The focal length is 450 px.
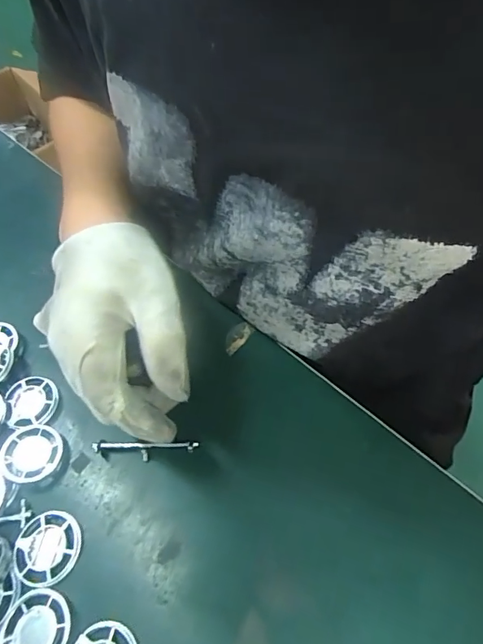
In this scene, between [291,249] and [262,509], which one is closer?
[291,249]

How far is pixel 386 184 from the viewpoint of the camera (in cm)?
20.6

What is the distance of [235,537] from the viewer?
1.019 ft

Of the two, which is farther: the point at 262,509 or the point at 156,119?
the point at 262,509

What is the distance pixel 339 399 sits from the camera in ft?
1.140

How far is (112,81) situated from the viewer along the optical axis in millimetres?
259

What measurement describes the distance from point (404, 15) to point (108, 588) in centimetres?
33.4

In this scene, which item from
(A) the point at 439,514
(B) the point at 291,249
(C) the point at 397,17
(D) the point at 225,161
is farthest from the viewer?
(A) the point at 439,514

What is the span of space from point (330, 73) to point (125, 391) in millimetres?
184

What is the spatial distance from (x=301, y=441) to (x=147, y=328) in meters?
0.149

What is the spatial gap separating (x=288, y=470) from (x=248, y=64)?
0.260 meters

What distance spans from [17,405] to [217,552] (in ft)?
0.571

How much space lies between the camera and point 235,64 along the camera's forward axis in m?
0.196

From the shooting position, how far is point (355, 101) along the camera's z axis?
18.2 cm

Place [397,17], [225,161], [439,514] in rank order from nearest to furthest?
[397,17], [225,161], [439,514]

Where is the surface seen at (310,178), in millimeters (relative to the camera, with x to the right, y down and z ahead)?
(35, -74, 221)

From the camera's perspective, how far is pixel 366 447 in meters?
0.338

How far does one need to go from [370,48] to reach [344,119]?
0.102 ft

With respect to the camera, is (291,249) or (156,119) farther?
(291,249)

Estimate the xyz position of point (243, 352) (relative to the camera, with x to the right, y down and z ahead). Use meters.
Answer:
(0.002, 0.022, 0.369)

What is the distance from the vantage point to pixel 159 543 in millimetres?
308

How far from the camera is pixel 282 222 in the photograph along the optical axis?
0.259 metres

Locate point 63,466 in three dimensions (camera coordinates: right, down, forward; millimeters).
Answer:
(-124, 97, 333)
